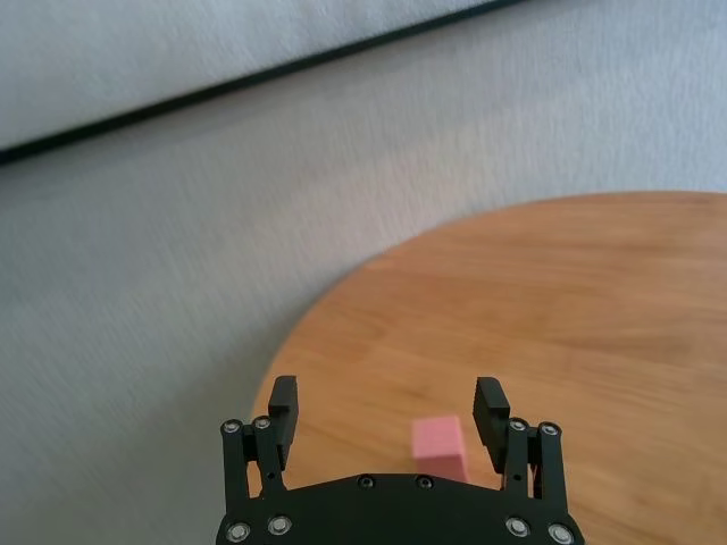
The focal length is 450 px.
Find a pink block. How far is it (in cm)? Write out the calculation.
Pixel: (437, 443)
Edges: (412, 453), (463, 448)
Span in the image = sqrt((463 - 412)^2 + (453 - 448)^2) = 51 px
True span: about 3.1 cm
Depth = focal length * true span / span in the image = 450 * 3.1 / 51 = 27.4 cm
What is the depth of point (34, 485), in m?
0.494
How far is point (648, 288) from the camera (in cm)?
39.5
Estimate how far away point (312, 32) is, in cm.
43.5
